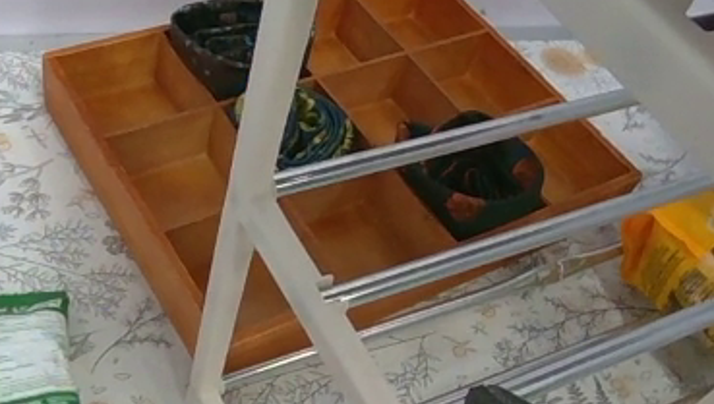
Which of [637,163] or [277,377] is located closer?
[277,377]

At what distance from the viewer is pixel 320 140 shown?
56.1cm

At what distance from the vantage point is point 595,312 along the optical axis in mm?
592

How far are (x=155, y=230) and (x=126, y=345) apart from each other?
71mm

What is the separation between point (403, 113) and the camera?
0.672m

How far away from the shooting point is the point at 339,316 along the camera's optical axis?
290 millimetres

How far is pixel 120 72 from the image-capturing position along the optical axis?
597mm

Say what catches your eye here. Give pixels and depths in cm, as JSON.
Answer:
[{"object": "brown tray", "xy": [387, 93], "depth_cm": 67.1}, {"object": "green-white bag", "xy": [26, 364], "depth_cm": 42.1}]

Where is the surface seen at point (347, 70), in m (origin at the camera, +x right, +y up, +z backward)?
(-0.010, 0.097, -0.639)

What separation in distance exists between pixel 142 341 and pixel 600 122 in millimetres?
440

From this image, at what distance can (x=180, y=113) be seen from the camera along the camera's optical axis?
556 millimetres

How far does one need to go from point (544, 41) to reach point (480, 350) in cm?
36.3

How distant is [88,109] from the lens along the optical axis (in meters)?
0.582

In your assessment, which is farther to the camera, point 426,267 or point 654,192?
point 654,192

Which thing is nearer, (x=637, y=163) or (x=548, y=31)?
(x=637, y=163)

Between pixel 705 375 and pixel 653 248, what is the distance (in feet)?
0.309

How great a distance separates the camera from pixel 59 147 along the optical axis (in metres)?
0.566

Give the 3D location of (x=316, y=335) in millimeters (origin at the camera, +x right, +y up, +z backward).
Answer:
(-15, -47, -287)
